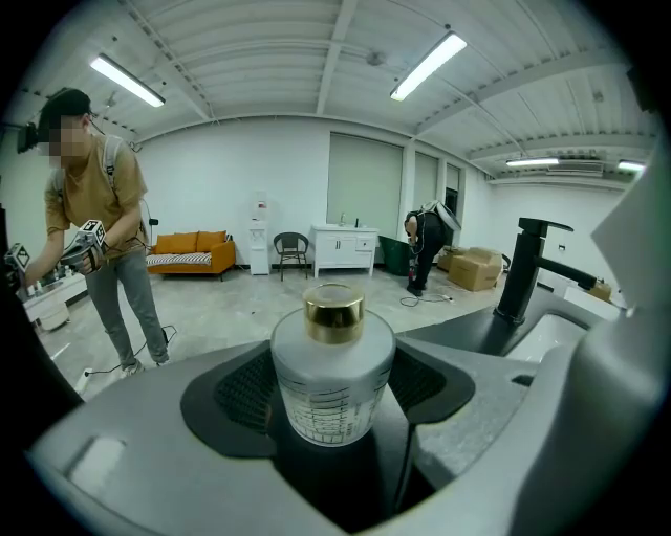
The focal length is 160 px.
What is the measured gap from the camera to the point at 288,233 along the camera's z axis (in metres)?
2.523

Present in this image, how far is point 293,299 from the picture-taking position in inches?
69.94

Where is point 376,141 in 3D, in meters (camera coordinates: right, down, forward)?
(0.831, -2.449, 2.623)

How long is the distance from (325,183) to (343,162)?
55.5cm

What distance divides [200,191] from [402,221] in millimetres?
3863

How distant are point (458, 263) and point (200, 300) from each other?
3.837 metres

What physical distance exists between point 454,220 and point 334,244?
1.650 m

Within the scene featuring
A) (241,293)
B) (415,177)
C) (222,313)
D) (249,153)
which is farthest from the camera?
(415,177)

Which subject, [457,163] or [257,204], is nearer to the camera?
[257,204]

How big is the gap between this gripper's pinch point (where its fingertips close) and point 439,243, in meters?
2.125

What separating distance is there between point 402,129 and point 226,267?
13.036 ft

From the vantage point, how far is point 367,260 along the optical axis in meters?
2.602

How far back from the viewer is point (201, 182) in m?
2.057

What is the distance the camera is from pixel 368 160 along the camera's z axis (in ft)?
8.871

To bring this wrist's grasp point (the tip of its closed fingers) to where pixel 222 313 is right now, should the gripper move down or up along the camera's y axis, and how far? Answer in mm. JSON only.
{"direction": "down", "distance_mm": 438}

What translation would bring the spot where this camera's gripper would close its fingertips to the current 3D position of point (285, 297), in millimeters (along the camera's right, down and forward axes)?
(-592, 338, 1700)

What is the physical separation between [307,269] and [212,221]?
1904 mm

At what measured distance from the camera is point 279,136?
7.164ft

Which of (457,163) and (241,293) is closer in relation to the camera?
(241,293)

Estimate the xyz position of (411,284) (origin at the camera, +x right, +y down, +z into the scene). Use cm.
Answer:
(110.6, 28.0, 215.0)

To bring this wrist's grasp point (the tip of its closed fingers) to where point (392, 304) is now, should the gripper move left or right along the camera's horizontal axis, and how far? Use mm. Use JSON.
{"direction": "right", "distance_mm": 672}

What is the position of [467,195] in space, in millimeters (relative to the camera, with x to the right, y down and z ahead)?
(3361, -1781, 3150)

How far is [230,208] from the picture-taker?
2.320 meters

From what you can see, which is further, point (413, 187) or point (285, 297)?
point (413, 187)

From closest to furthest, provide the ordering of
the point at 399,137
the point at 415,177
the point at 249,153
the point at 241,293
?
the point at 241,293
the point at 249,153
the point at 399,137
the point at 415,177

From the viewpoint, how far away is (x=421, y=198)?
314.0 centimetres

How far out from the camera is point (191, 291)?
164.9cm
